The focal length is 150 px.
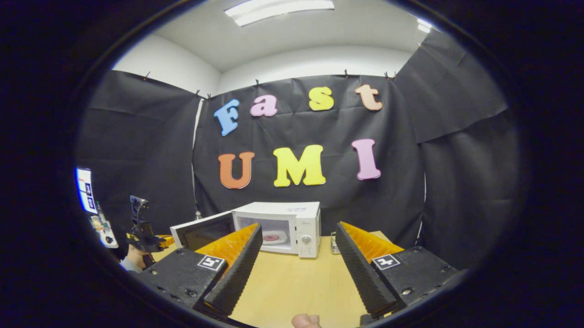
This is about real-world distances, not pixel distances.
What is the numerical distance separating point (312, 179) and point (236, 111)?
88.4 centimetres

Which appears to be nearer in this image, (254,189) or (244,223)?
(244,223)

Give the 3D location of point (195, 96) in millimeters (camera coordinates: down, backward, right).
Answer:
(-796, -1140, -993)

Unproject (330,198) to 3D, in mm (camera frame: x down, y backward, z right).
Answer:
(247, -903, 248)

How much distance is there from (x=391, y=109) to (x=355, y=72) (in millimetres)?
582

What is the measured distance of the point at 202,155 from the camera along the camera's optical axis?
108.5 cm

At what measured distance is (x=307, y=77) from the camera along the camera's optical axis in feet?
3.54

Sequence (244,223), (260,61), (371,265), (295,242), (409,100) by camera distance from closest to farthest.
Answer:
(371,265) → (295,242) → (244,223) → (409,100) → (260,61)

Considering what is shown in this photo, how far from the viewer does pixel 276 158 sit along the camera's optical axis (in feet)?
3.40

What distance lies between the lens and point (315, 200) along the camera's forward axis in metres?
0.93

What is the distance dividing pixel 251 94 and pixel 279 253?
4.407ft

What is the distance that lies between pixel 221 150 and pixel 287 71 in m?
1.26

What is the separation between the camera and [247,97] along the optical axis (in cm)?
113.4

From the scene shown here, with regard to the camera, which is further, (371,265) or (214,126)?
(214,126)

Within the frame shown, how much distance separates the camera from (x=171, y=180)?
3.035ft

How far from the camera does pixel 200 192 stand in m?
1.00

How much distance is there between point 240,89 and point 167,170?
3.407 feet

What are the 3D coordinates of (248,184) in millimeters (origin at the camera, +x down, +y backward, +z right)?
(164, -1026, -313)

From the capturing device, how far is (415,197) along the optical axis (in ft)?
2.42

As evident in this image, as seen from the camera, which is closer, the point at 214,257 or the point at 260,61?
the point at 214,257

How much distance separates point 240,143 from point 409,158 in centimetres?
125.6

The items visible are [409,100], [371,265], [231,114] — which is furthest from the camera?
[231,114]

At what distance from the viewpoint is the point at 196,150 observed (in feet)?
3.60
